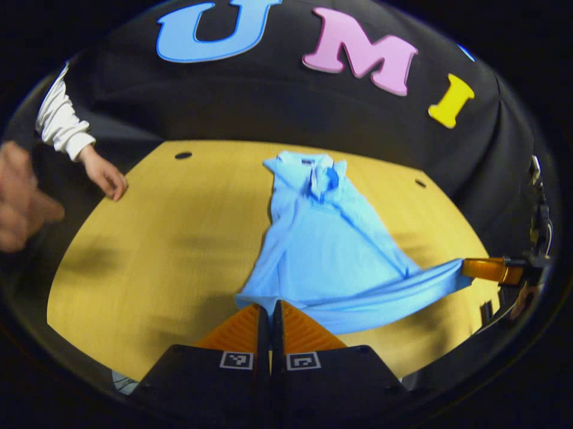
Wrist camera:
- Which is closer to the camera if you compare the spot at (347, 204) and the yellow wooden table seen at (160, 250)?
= yellow wooden table seen at (160, 250)
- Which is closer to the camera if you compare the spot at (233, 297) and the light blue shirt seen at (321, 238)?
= spot at (233, 297)
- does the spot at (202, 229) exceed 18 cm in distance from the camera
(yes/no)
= Yes.
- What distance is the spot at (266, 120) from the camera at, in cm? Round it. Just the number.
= 52
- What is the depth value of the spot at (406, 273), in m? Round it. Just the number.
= 0.25
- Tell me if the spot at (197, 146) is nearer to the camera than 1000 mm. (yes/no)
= Yes.
